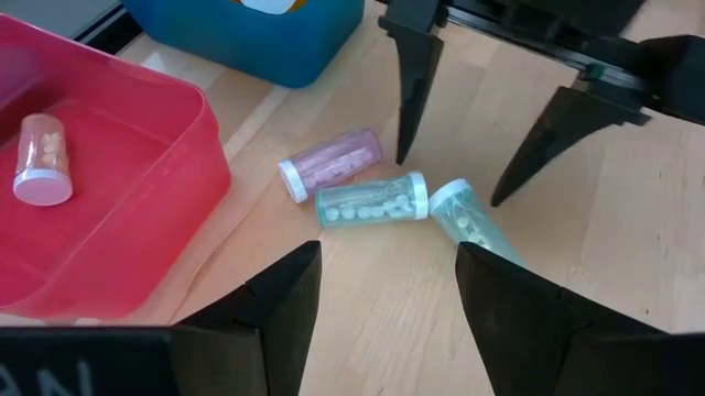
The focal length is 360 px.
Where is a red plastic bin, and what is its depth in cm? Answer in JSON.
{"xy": [133, 219], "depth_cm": 16.2}
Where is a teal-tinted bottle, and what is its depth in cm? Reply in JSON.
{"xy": [372, 201], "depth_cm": 20.7}
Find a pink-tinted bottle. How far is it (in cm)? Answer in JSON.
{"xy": [328, 163], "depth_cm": 21.7}
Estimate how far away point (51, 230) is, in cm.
22.1
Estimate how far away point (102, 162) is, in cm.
24.8
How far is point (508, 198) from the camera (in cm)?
22.6
